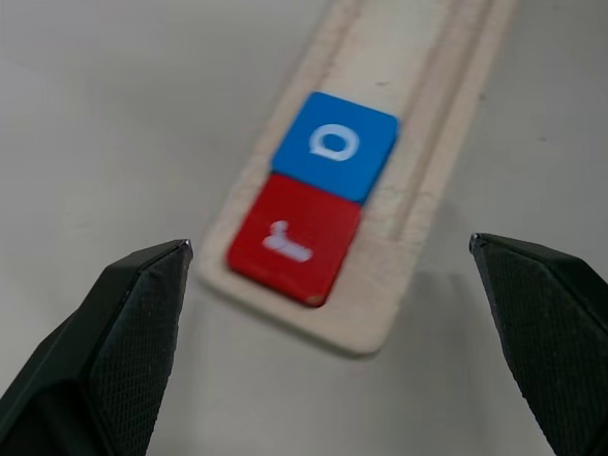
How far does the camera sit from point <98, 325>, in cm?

6.1 centimeters

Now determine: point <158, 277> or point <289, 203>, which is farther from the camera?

Point <289, 203>

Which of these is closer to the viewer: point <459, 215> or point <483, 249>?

Point <483, 249>

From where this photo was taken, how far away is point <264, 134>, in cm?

13.1 centimeters

